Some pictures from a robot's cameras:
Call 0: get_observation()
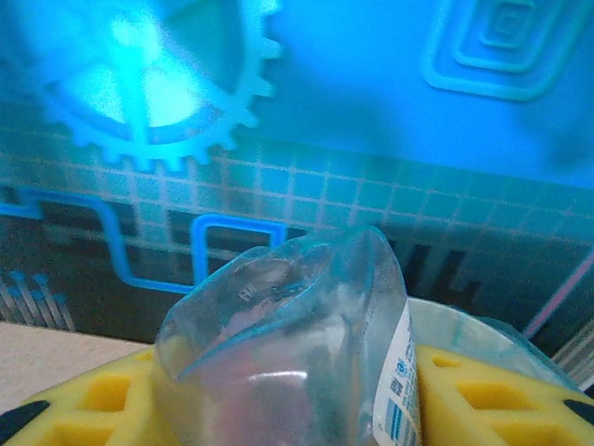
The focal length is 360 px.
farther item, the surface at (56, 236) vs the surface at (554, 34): the surface at (56, 236)
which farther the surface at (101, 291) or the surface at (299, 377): the surface at (101, 291)
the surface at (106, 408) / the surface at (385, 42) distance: 12.9 inches
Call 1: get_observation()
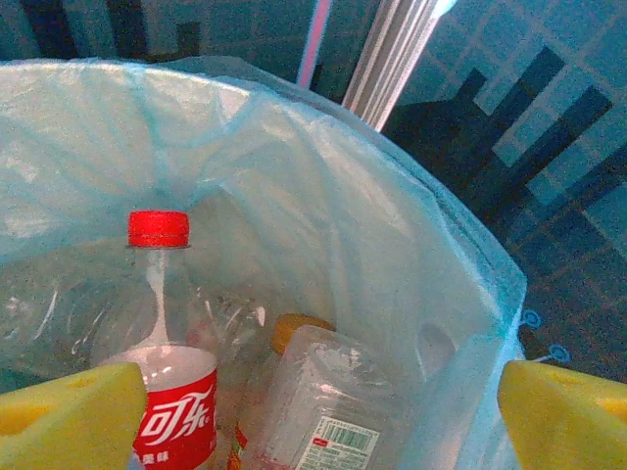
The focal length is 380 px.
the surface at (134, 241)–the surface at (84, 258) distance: 1.5 inches
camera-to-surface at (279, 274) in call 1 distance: 9.2 inches
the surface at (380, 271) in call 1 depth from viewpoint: 6.8 inches
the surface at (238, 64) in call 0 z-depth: 13.2 inches
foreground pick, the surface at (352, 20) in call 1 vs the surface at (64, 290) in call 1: the surface at (64, 290) in call 1
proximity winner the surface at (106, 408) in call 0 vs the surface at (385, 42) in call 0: the surface at (106, 408) in call 0
